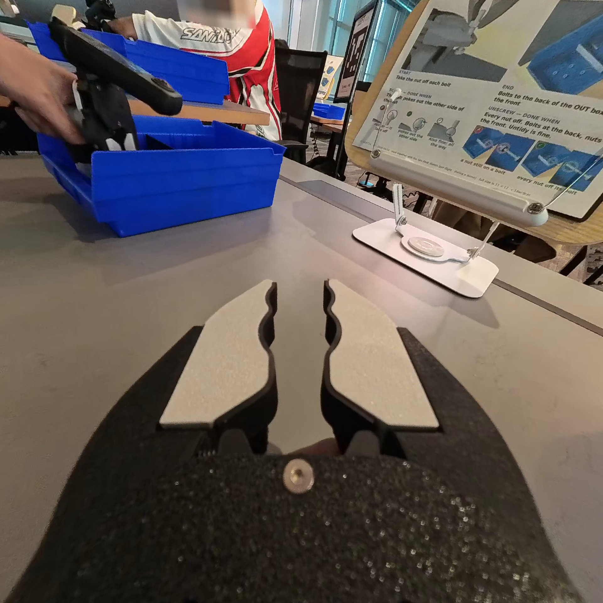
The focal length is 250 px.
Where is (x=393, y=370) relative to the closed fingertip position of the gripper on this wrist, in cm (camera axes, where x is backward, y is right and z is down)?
(6.7, 2.8, 3.0)

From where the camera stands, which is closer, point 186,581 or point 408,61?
point 186,581

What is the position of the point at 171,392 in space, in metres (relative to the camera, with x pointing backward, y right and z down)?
(-0.069, -0.035, 0.025)

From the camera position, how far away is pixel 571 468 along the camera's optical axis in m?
0.193

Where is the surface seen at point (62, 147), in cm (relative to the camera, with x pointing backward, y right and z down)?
(-37.1, -35.0, -22.6)

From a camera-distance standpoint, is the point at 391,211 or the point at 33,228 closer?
the point at 33,228

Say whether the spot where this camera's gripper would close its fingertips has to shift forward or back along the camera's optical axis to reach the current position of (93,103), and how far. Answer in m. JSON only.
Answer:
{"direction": "forward", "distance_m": 0.147}

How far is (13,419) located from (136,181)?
25.4cm

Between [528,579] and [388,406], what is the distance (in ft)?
0.110

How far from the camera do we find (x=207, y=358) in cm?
7.9

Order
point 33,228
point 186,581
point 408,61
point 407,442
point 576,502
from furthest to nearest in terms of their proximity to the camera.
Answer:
point 408,61
point 33,228
point 576,502
point 407,442
point 186,581

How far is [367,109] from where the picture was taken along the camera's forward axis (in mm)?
368

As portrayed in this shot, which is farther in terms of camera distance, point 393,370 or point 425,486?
point 393,370

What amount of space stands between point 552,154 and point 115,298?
0.467 m

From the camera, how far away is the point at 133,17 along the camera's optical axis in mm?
719

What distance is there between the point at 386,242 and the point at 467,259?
0.460ft

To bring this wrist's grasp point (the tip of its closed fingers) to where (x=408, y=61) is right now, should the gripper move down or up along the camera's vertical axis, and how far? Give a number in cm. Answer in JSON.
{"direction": "up", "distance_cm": 31.3}

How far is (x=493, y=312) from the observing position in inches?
13.47

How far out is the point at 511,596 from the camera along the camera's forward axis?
3.7 centimetres

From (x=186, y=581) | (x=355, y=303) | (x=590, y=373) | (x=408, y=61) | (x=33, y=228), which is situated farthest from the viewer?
(x=408, y=61)

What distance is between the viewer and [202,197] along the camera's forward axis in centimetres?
37.0

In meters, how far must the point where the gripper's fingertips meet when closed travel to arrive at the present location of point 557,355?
0.343

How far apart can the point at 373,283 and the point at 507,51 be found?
0.294 meters

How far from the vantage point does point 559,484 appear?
18.3 cm

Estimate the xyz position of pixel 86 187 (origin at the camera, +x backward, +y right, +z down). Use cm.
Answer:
(-30.4, -25.8, -13.7)

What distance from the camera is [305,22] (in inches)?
190.95

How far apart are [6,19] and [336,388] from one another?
3140 mm
